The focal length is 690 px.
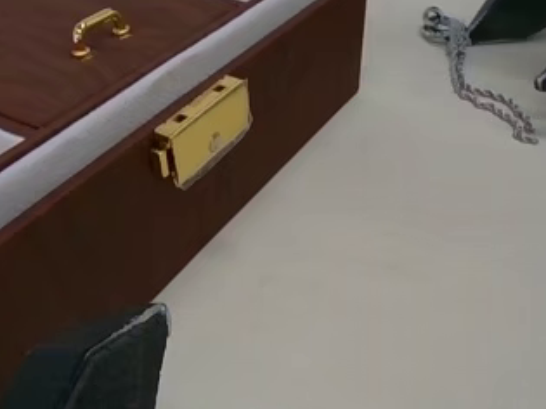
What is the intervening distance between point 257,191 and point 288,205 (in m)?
0.012

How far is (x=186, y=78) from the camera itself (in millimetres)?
183

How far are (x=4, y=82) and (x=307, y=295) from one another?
0.093m

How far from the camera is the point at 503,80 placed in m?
0.294

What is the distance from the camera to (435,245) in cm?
21.1

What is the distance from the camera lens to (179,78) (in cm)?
18.1

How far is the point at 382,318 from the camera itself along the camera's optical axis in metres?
0.187

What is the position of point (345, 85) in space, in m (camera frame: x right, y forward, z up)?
(0.029, 0.273, 0.046)

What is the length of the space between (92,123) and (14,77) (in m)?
0.027

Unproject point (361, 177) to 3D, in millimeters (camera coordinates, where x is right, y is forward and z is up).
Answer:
(31, 240, 9)

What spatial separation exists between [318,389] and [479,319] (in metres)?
0.051

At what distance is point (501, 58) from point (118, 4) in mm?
183

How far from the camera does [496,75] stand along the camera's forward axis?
0.298 metres

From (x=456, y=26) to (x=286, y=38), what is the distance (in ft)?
0.455

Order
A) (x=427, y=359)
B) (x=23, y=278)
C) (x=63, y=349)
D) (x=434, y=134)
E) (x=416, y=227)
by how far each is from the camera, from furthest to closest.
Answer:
(x=434, y=134)
(x=416, y=227)
(x=427, y=359)
(x=23, y=278)
(x=63, y=349)

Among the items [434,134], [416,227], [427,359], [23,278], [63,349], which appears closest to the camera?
[63,349]

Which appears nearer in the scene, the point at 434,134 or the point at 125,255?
the point at 125,255

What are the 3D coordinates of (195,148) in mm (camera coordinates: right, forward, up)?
(-19, 179, 14)

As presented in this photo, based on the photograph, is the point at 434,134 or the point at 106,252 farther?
the point at 434,134

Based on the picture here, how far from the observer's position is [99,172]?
0.158m

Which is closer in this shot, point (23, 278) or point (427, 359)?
point (23, 278)

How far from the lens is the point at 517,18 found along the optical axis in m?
0.316

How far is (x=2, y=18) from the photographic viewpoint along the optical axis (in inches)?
7.73
